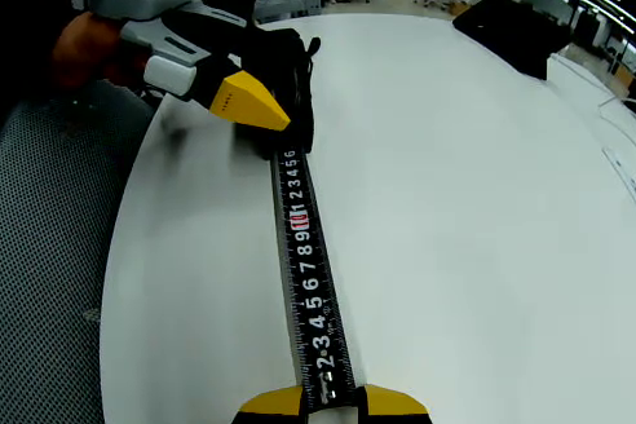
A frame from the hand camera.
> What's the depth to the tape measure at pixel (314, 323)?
11.8cm
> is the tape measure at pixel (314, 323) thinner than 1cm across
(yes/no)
no
